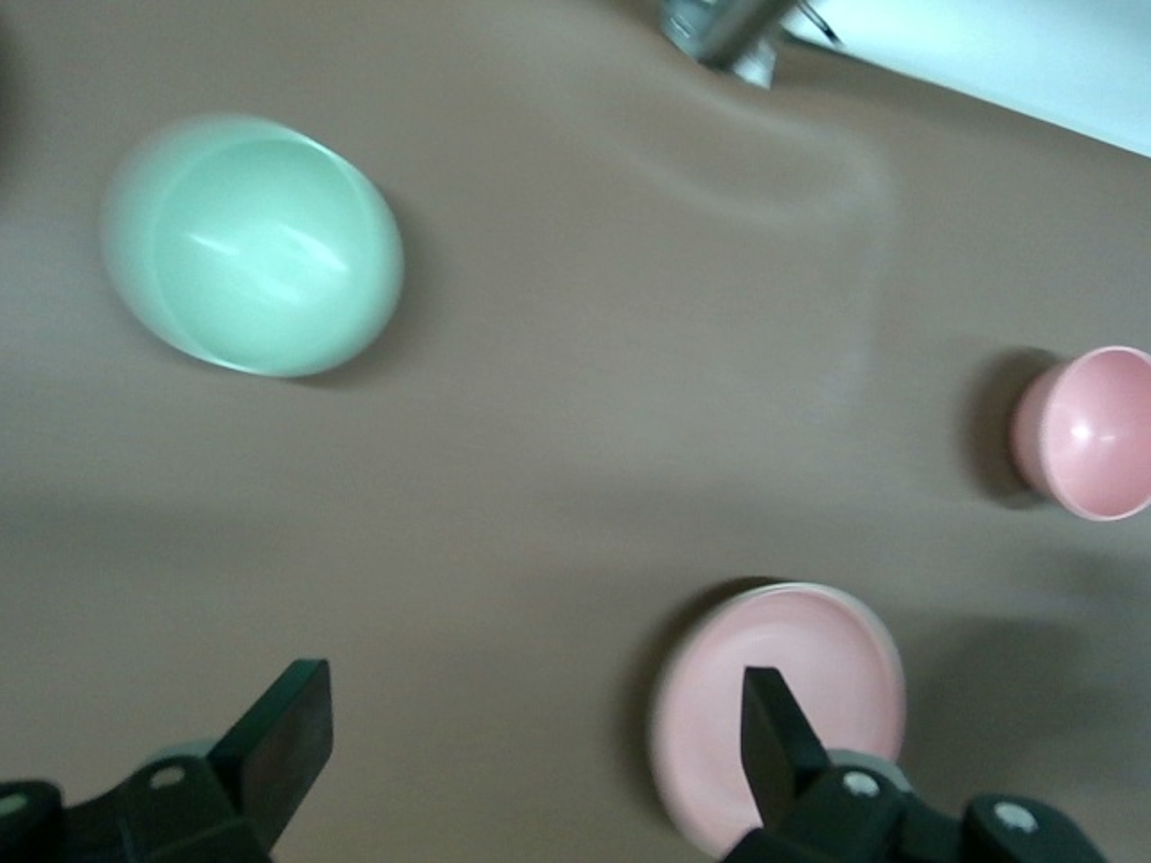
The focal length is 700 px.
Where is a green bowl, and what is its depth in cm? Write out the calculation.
Location: (254, 250)
Edge pixels: (107, 197), (397, 294)
Span in the image = √((397 − 107)² + (294 − 197)²) = 306 px
Physical span ≈ 18.5 cm
Distance from the camera = focal length × physical span ÷ span in the image = 700 × 18.5 ÷ 306 = 42.3 cm
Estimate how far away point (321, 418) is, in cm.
44.1
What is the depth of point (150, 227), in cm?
38.0
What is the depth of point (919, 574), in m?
0.557
